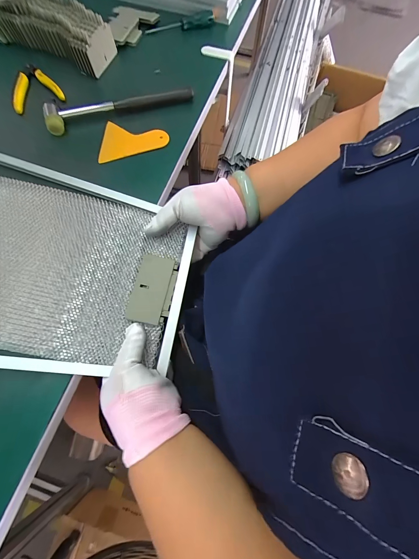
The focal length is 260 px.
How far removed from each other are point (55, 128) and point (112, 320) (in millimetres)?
309

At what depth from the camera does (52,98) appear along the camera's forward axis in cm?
40.3

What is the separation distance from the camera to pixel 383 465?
0.310ft

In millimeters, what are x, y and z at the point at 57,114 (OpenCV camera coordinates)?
(-230, -250, 387)

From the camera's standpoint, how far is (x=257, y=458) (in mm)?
170

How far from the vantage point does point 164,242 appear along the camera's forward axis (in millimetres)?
339

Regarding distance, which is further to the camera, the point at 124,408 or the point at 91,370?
the point at 91,370

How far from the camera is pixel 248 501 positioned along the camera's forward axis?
20.6 cm

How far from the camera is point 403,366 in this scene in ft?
0.366

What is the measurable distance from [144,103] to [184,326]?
0.369 metres

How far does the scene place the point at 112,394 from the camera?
0.793 ft

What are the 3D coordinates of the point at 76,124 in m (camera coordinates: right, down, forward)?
(-0.210, -0.246, 0.405)

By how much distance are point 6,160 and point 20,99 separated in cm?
13.3

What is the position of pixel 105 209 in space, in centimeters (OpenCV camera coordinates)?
(-13.8, -9.2, 33.8)

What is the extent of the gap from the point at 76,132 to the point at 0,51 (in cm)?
26.5

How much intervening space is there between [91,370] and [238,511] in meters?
0.186

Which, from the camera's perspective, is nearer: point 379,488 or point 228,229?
point 379,488

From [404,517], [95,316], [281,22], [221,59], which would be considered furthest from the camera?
[281,22]

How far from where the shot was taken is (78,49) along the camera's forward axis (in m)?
0.417

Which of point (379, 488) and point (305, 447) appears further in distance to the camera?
point (305, 447)

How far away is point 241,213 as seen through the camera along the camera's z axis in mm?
313

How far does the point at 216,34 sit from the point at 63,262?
0.562 metres

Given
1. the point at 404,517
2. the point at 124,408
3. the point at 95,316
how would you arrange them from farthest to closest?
the point at 95,316 > the point at 124,408 > the point at 404,517
